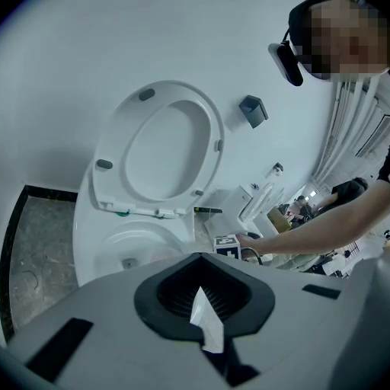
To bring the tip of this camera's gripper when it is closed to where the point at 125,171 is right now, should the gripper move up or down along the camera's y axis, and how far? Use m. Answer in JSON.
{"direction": "up", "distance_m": 0.115}

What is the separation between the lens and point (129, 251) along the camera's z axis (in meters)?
0.41

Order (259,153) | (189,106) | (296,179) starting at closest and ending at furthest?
(189,106) → (259,153) → (296,179)

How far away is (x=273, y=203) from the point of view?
1.57 meters

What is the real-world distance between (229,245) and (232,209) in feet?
2.65

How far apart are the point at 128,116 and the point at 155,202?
25.7cm

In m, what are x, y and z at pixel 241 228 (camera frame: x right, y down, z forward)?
(0.407, 0.289, 0.937)

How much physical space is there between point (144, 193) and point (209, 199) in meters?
0.92

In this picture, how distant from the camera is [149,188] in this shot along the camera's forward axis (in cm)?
35.3

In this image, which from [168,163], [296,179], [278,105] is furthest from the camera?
[296,179]

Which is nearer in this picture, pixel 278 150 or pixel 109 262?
pixel 109 262

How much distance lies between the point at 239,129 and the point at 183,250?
2.633ft

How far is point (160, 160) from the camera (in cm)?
33.1

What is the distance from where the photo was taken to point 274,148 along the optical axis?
1004 mm

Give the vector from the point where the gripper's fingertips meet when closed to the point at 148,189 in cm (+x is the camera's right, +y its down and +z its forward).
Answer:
(-15.8, -7.1, 24.0)

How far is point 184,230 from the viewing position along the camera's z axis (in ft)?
1.52

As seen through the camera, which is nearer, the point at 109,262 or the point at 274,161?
the point at 109,262

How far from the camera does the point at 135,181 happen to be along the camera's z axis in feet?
1.01

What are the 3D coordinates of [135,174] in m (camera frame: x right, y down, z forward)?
(-0.166, -0.057, 0.303)

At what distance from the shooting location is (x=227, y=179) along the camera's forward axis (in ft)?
3.52

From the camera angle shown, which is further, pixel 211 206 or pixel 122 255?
pixel 211 206

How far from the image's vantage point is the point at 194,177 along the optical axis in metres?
0.39

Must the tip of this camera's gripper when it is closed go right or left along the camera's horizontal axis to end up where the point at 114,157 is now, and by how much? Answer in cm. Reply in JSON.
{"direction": "left", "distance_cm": 20.3}

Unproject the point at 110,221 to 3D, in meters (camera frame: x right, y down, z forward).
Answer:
(-0.261, 0.080, 0.305)

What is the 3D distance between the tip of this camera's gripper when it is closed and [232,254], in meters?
0.17

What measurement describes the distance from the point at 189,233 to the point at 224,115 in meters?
0.67

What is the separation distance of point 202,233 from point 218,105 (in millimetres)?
1076
